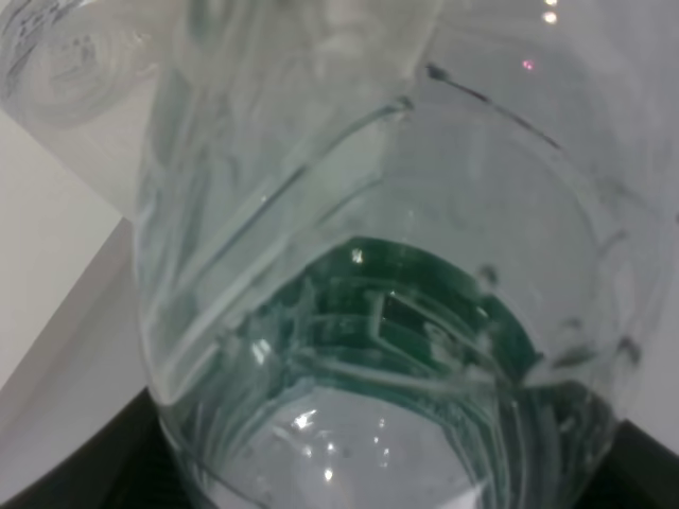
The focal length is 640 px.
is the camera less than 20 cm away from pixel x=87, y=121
no

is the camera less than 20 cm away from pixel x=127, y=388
no

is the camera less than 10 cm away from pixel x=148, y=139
no

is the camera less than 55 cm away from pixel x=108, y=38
yes

